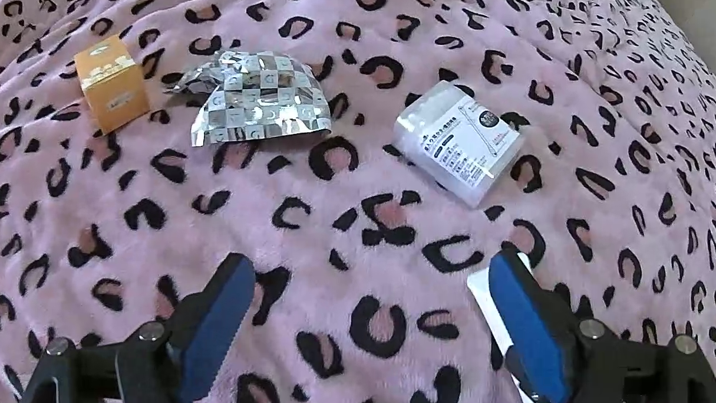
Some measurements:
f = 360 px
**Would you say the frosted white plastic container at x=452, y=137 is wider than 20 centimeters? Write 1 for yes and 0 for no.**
0

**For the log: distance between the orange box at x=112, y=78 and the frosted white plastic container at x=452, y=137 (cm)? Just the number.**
24.8

